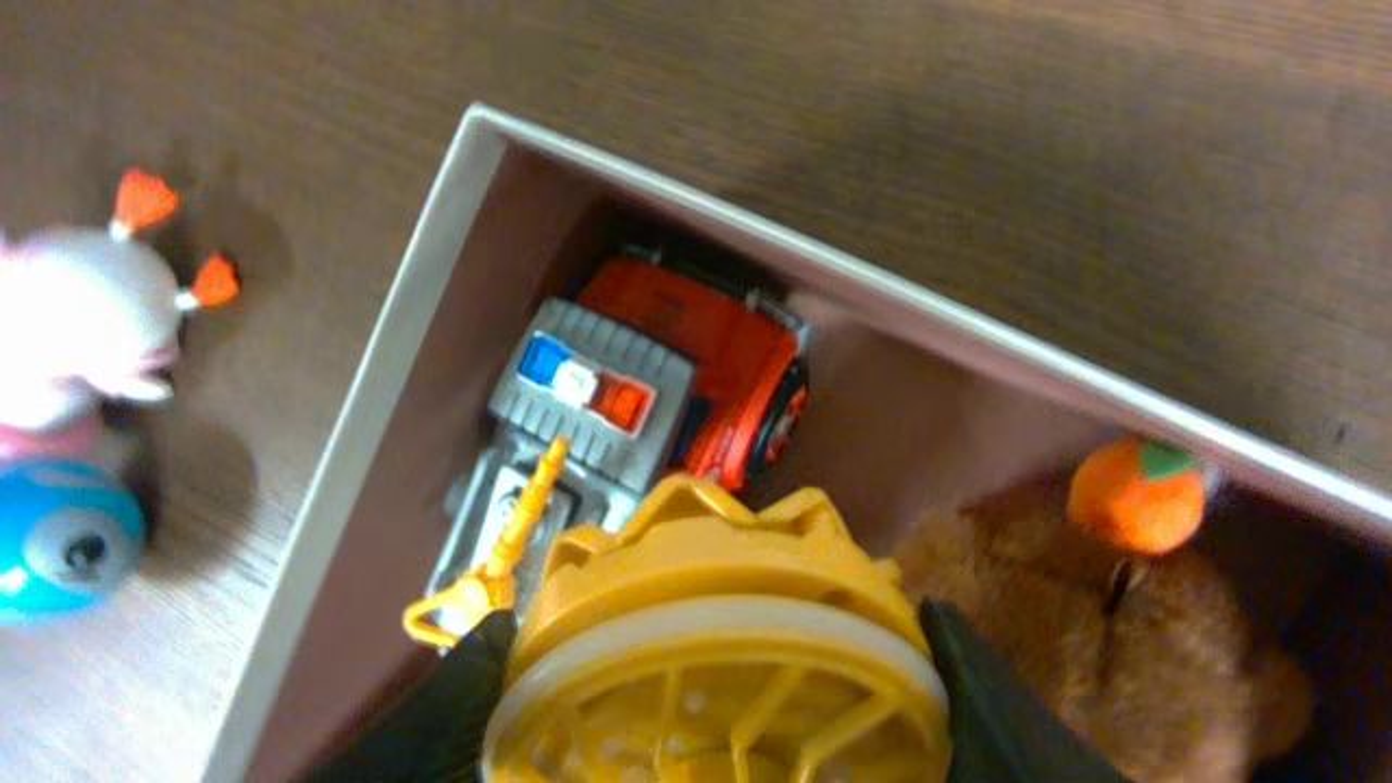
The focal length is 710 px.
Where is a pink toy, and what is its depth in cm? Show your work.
Position in the image: (94, 301)
Opposite edges: (46, 230), (137, 401)
Span in pixels = sqrt((137 - 46)**2 + (401 - 230)**2) = 194 px
Actual span ~ 6.8 cm
Distance from the camera = focal length * actual span / span in pixels = 710 * 6.8 / 194 = 24.9 cm
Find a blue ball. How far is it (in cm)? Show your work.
Position in the image: (70, 512)
Opposite edges: (72, 462), (72, 610)
Span in pixels = 610 - 462 = 148 px
Actual span ~ 5.3 cm
Distance from the camera = focal length * actual span / span in pixels = 710 * 5.3 / 148 = 25.4 cm
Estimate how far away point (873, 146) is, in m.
0.199
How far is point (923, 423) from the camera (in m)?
0.191
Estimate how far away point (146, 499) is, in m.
0.287
